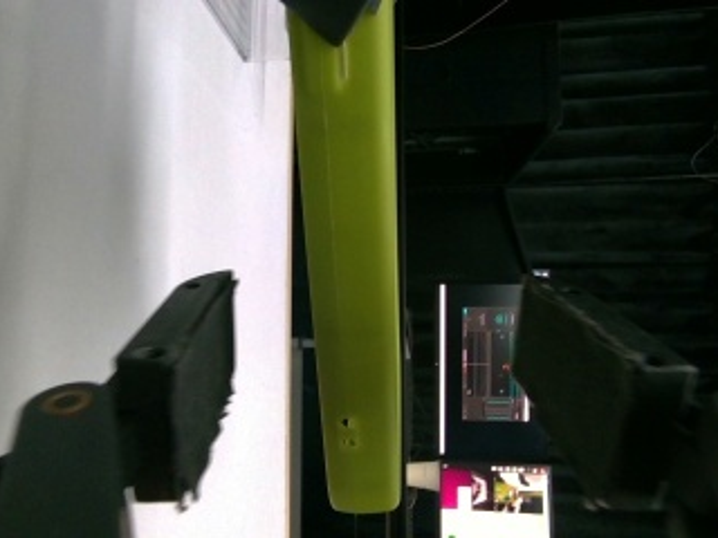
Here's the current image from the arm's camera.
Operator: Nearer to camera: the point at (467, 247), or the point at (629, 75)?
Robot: the point at (467, 247)
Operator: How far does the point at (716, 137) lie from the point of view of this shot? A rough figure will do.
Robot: 2.2 metres
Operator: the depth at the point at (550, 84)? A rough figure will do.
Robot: 1.3 metres
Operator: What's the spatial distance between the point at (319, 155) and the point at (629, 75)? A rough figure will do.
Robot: 2.6 metres
